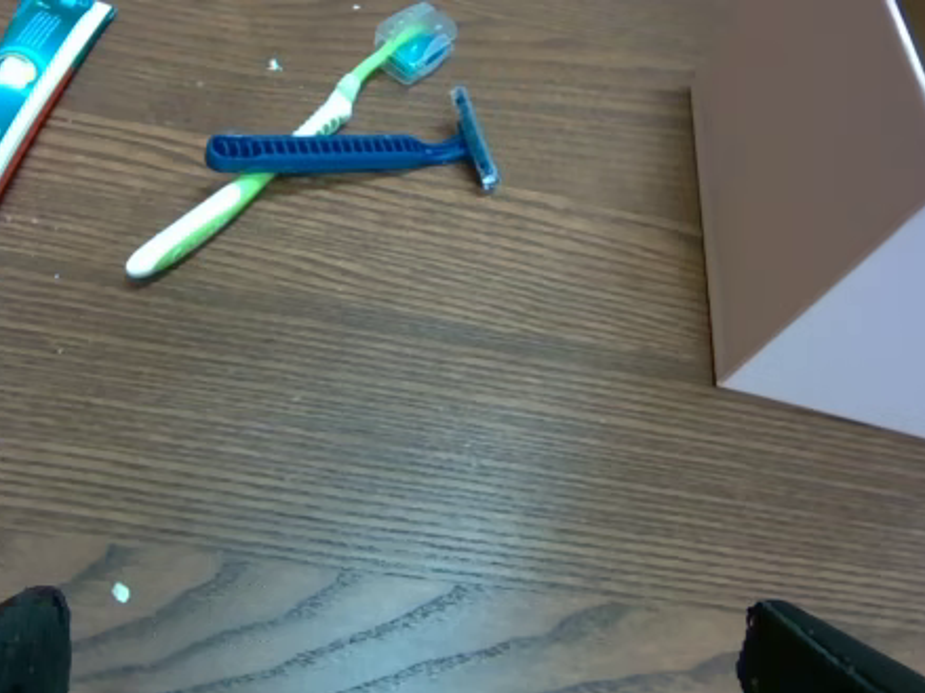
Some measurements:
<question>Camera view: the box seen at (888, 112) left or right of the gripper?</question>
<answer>right</answer>
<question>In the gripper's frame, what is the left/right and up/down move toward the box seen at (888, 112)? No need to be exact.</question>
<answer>0.13 meters right, then 0.06 meters up</answer>
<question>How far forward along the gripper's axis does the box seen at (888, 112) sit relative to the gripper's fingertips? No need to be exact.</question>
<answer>0.13 meters</answer>
